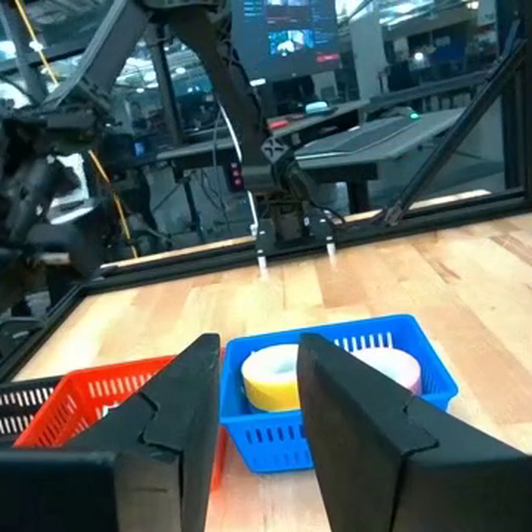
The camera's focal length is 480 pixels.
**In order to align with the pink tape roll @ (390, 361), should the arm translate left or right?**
right

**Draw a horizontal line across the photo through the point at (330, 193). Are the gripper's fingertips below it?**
yes

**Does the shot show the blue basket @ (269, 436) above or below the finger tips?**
below

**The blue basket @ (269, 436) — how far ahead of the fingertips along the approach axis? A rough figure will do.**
0.16 m

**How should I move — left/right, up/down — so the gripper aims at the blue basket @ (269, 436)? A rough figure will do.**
0.03 m to the right; 0.15 m down

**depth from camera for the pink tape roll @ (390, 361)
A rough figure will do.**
0.34 m

